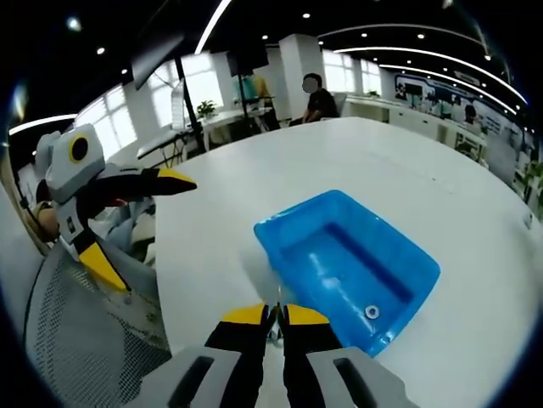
<question>How far off is the surface at <308, 226> from whoever took this picture in metres? Digits only.</question>
<answer>0.229</answer>
<question>How far does the camera sit from the surface at <158, 158> in metres? Digits only.</question>
<answer>3.299</answer>
<question>Which of the surface at <413, 217> and the surface at <331, 263> is the camera farther from?</question>
<answer>surface at <413, 217></answer>
<question>Quick one: depth of the surface at <225, 90> in metres? Digits only.</question>
<answer>3.225</answer>
<question>How far away from the viewer does the surface at <244, 268> sit in metres? Digits only.</question>
<answer>0.217</answer>
<question>How far away from the viewer does the surface at <271, 84> sit in metres? Digits only.</question>
<answer>3.457</answer>
